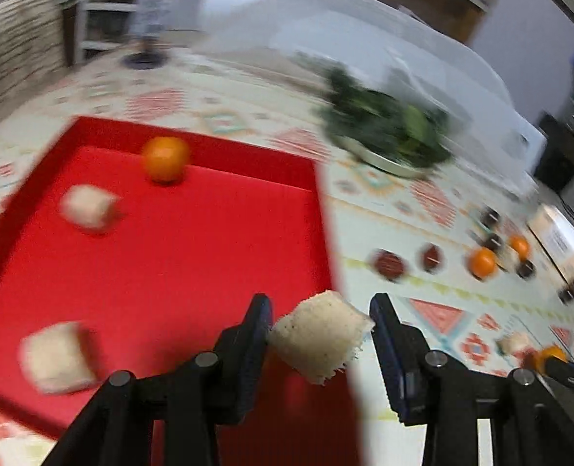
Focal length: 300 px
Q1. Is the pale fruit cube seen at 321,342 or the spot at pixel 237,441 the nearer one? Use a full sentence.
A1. Of the pale fruit cube seen at 321,342 and the spot at pixel 237,441, the one in front from the camera's view is the pale fruit cube seen at 321,342.

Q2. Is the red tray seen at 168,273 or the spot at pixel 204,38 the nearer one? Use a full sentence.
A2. Of the red tray seen at 168,273 and the spot at pixel 204,38, the one in front from the camera's view is the red tray seen at 168,273.

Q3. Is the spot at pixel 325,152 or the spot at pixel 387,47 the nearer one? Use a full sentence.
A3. Of the spot at pixel 325,152 and the spot at pixel 387,47, the one in front from the camera's view is the spot at pixel 325,152.

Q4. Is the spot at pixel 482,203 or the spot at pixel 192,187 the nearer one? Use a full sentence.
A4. Of the spot at pixel 482,203 and the spot at pixel 192,187, the one in front from the camera's view is the spot at pixel 192,187.

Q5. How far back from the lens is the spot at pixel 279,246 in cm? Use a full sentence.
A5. From where the picture was taken, the spot at pixel 279,246 is about 23.1 centimetres away.

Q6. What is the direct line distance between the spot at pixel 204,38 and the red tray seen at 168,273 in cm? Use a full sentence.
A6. Between the spot at pixel 204,38 and the red tray seen at 168,273, the distance is 40.3 centimetres.

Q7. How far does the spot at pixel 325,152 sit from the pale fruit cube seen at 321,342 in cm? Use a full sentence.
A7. A straight line from the pale fruit cube seen at 321,342 to the spot at pixel 325,152 would be 28.4 centimetres long.

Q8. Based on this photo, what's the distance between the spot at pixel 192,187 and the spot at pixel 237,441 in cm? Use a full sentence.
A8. A straight line from the spot at pixel 192,187 to the spot at pixel 237,441 would be 19.2 centimetres long.

